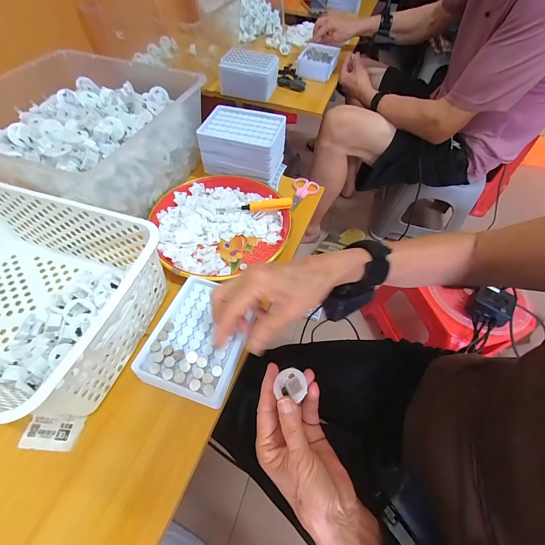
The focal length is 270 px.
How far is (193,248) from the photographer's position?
41.7 cm

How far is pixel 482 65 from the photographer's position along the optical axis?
1.805ft

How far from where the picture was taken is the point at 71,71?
1.676ft

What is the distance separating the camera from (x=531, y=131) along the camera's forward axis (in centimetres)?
70.7

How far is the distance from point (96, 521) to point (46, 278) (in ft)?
1.001

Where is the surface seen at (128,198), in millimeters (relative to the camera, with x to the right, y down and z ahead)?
(-211, -108, 401)

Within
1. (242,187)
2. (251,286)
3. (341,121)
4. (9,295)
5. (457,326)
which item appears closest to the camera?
(251,286)

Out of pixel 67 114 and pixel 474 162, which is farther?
pixel 474 162

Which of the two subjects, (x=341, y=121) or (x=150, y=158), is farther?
(x=341, y=121)

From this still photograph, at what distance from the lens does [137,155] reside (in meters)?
0.385

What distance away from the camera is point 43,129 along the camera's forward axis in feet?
1.267

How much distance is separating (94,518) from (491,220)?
155.8cm

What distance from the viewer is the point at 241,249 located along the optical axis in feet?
1.415

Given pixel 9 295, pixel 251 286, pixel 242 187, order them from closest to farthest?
pixel 251 286 < pixel 9 295 < pixel 242 187

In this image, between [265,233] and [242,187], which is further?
[242,187]

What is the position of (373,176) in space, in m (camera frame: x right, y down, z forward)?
(0.308, -0.291, 0.835)

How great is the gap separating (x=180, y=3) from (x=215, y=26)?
0.185m

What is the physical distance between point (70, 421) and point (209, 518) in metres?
0.534

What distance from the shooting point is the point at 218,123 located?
0.480m

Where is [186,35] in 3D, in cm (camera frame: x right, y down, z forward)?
(-26.4, -72.3, 83.7)

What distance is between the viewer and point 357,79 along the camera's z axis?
2.487 ft

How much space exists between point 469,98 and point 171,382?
0.775 m

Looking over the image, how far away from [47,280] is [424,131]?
0.822 meters
